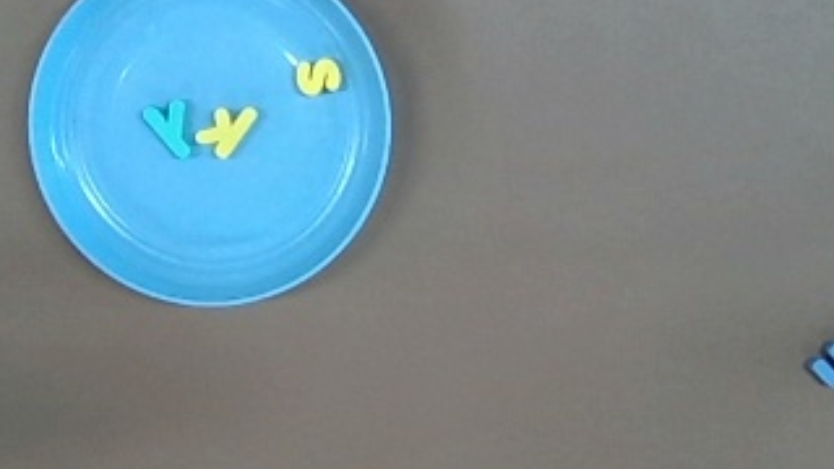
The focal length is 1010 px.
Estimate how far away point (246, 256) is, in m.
0.574
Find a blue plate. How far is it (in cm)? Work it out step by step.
Location: (209, 29)
Opposite edges: (29, 125), (389, 125)
Size in the image = 389 - 29 = 360 px
Actual size ≈ 19.6 cm
Depth = focal length · actual size / size in the image = 1010 · 19.6 / 360 = 55.0 cm
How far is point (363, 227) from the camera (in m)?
0.583
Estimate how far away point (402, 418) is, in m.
0.597
